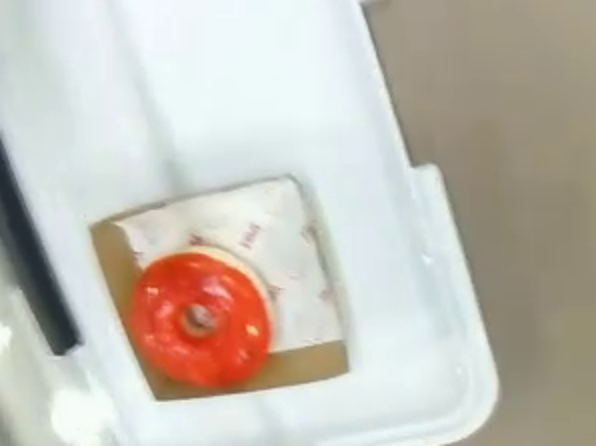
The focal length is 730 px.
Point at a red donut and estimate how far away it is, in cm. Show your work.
Position in the image: (199, 313)
Edges: (133, 304), (271, 330)
Span in the image = sqrt((271 - 133)^2 + (330 - 304)^2) = 140 px
Real span: about 8.6 cm
Distance from the camera = focal length * real span / span in the image = 730 * 8.6 / 140 = 44.8 cm
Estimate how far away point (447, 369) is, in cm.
45.6
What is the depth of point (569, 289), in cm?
44.8
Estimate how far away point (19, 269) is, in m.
0.420
